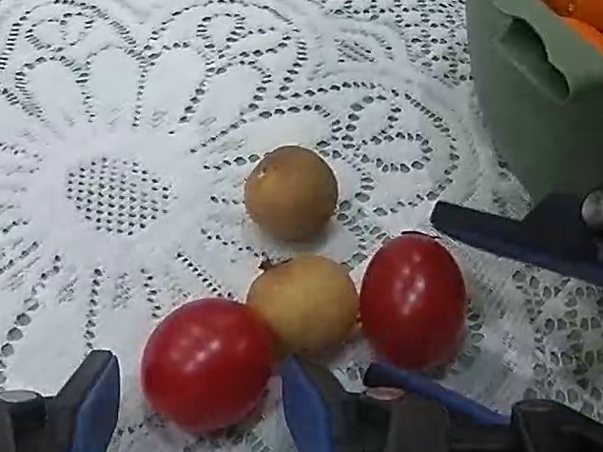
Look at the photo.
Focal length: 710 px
Q1. Could a parallel gripper set to 0.01 m close around the red tomato seen at [204, 370]? (Y/N)
A1. N.

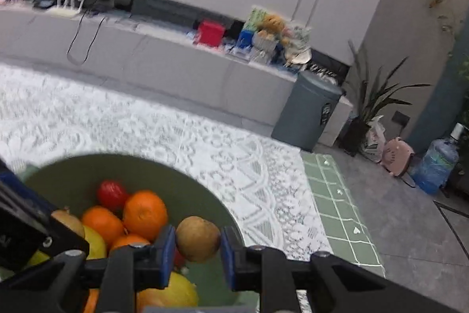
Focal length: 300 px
Q2. Could a parallel gripper set to 0.04 m close around the red fruit seen at [111, 194]? (Y/N)
A2. Y.

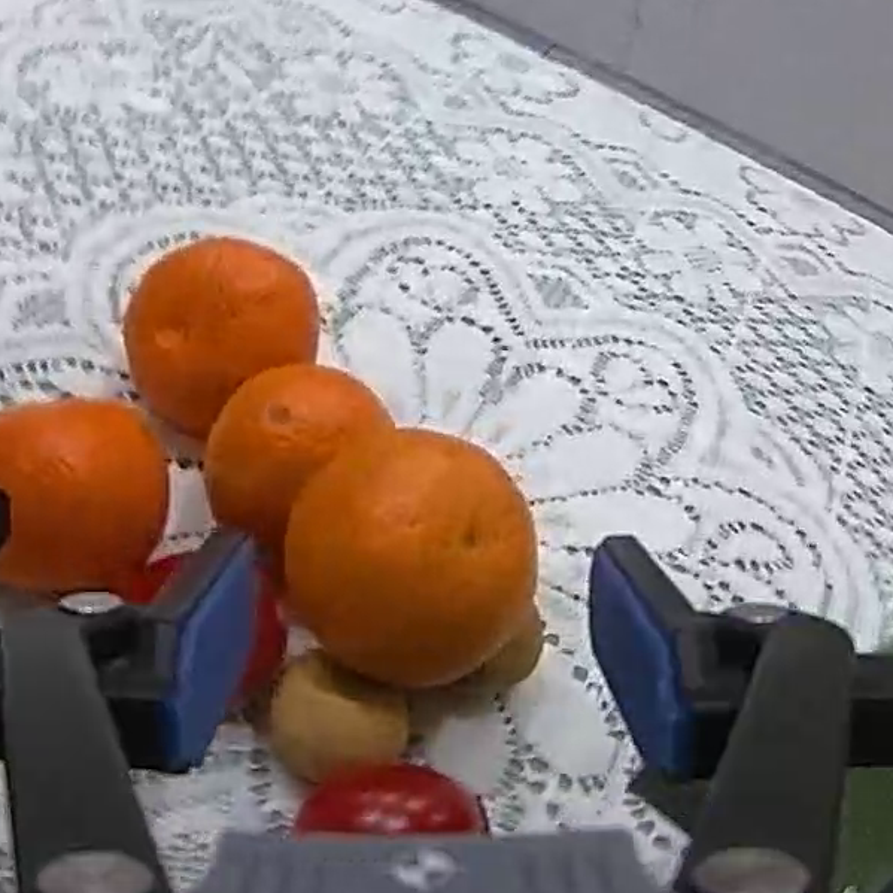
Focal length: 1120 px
Q3. Could a parallel gripper set to 0.01 m close around the yellow-green fruit seen at [331, 720]? (Y/N)
A3. N.

